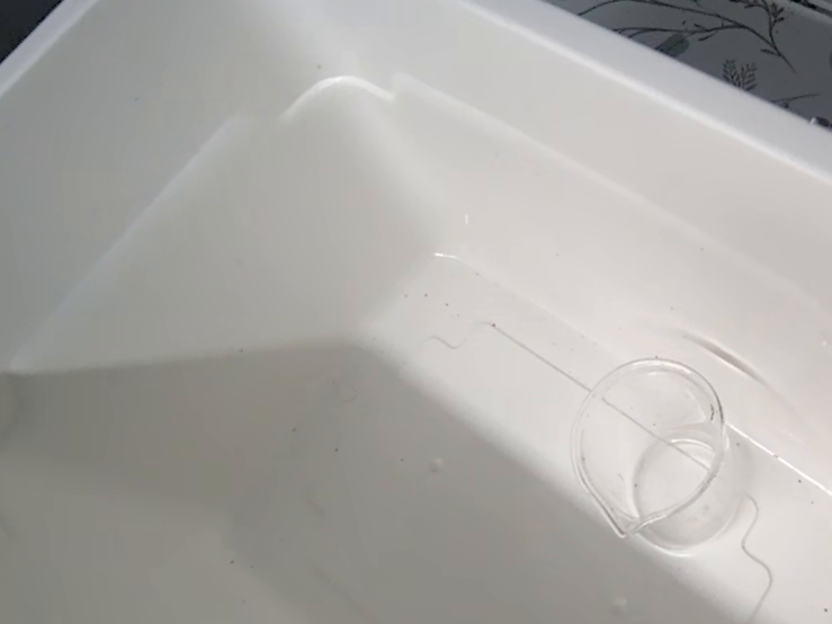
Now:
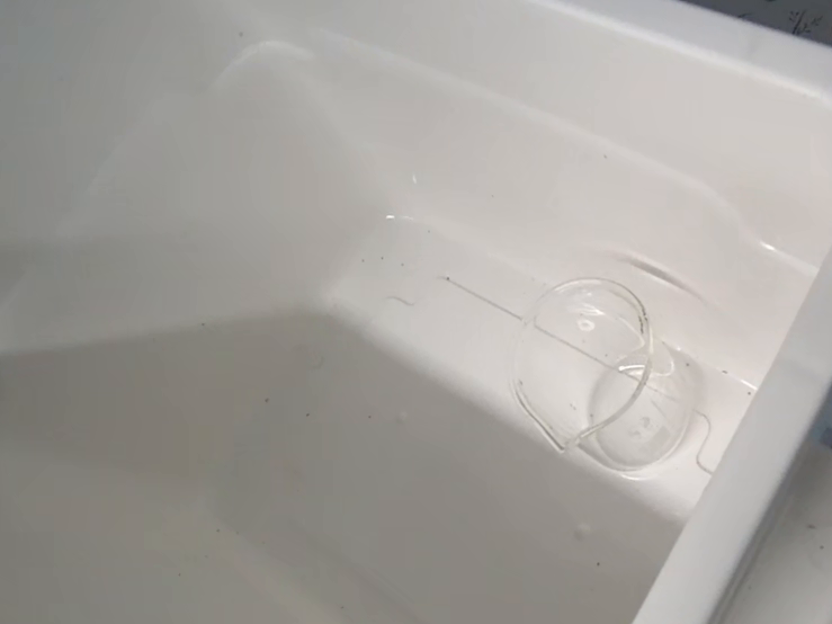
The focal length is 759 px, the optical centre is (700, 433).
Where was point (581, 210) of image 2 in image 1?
[655, 286]
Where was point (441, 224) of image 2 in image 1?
[492, 269]
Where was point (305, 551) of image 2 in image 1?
[324, 594]
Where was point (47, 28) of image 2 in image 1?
[129, 48]
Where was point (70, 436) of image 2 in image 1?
[95, 458]
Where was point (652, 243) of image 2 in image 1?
[727, 330]
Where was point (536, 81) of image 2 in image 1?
[644, 170]
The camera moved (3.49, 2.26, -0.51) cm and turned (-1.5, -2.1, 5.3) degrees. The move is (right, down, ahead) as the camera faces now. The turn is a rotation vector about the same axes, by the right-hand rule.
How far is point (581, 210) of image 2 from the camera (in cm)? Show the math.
Same point in image 1: (655, 286)
Lens distortion: small, but non-square pixels can throw off triangulation
Depth ~ 30.0 cm
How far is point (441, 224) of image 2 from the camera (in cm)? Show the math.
Same point in image 1: (492, 269)
Lens distortion: small, but non-square pixels can throw off triangulation
Depth ~ 39.7 cm
